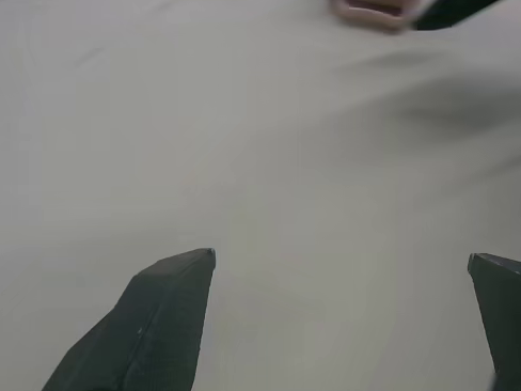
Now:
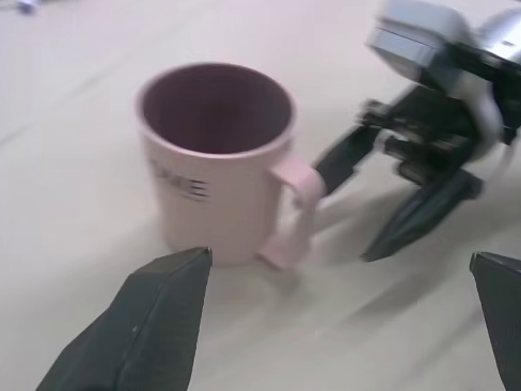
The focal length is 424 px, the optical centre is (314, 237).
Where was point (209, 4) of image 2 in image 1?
out of view
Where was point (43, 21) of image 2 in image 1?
out of view
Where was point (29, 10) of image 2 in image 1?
out of view
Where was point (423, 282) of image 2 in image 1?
[457, 189]
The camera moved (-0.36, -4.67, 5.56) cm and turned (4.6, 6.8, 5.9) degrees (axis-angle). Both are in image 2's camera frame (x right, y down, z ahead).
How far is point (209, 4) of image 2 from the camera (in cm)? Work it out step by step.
In image 1: out of view, so can't triangulate
Depth by eye ≈ 47.3 cm
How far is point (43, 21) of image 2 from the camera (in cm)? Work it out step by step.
In image 1: out of view, so can't triangulate
Depth by eye ≈ 41.4 cm
